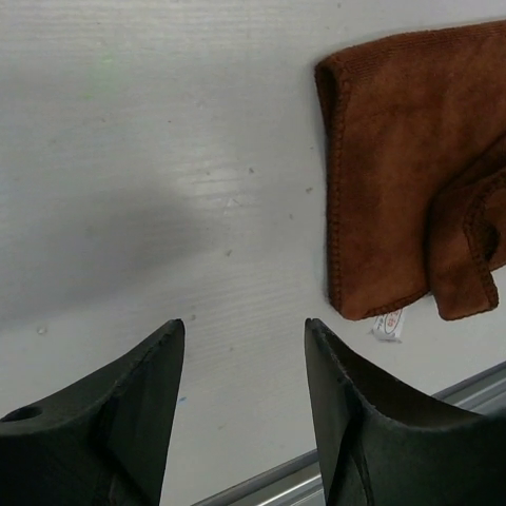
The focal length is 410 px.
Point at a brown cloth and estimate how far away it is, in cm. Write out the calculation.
Position in the image: (464, 129)
Endpoints: (456, 29), (474, 314)
Span in the image = sqrt((474 - 456)^2 + (314 - 29)^2) = 286 px
Real span ≈ 15.7 cm
Depth = focal length * real span / span in the image = 410 * 15.7 / 286 = 22.5 cm
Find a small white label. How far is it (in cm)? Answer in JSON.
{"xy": [386, 331], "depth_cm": 26.9}
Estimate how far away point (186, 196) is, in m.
0.18
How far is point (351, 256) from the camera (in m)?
0.22
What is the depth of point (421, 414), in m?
0.07
